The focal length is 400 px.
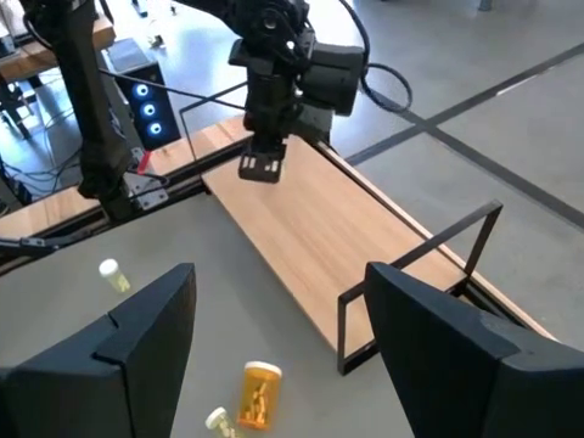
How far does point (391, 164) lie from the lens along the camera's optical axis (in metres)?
1.970

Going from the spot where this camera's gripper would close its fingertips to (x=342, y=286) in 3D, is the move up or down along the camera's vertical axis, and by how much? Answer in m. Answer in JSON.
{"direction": "down", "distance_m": 0.070}

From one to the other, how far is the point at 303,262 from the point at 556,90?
2.296 metres

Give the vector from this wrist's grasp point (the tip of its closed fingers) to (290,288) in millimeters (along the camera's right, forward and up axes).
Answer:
(-3, 423, -75)

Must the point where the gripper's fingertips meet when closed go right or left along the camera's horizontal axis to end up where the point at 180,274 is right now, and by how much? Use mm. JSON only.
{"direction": "left", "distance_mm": 27}

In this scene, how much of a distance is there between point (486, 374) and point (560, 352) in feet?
0.040

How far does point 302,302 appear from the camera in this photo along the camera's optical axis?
51.8 centimetres

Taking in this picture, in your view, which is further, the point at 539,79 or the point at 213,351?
the point at 539,79

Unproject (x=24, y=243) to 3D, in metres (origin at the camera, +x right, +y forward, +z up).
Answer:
(-0.436, 0.608, -0.041)

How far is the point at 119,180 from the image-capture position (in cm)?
65.0

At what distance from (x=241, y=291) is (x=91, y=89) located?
351 mm

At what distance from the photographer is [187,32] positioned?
3230mm

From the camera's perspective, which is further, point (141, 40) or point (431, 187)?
point (141, 40)

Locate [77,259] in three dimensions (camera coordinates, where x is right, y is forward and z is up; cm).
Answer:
(-37.0, 65.2, -7.0)

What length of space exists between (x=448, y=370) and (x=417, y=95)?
8.137ft

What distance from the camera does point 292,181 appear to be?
2.202ft

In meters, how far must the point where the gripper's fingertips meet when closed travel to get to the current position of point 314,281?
0.434

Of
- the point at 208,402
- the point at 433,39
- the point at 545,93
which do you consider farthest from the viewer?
the point at 433,39

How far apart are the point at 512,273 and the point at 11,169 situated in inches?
93.90

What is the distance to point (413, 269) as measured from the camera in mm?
540

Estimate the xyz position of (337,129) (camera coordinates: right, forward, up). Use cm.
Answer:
(24.3, 220.9, 48.8)

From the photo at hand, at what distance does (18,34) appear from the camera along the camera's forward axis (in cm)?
139.1

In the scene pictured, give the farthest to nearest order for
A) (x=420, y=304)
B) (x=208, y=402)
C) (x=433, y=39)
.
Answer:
(x=433, y=39), (x=208, y=402), (x=420, y=304)

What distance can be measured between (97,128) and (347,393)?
0.493m

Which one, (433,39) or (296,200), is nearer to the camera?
(296,200)

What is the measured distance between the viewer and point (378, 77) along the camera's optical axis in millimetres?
2515

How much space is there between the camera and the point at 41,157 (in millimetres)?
2048
